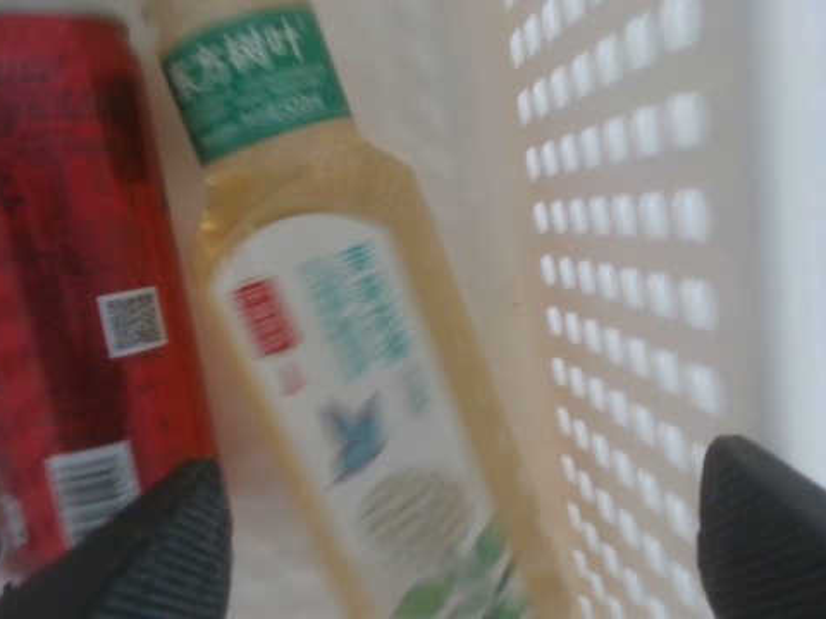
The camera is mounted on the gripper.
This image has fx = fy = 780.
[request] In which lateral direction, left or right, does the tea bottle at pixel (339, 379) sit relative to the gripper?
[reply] Left, as far as I can tell.
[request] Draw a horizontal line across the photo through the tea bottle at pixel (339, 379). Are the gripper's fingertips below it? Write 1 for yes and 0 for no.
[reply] 1.
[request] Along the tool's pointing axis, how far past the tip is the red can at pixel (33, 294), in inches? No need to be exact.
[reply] 3 in in the pointing direction.
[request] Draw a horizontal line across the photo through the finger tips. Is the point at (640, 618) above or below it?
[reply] In the photo, the point at (640, 618) is below the finger tips.
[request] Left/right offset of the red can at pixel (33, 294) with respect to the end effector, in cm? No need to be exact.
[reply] 10 cm left.
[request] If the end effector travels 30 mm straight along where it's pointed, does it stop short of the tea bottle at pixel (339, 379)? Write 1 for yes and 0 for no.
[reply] 1
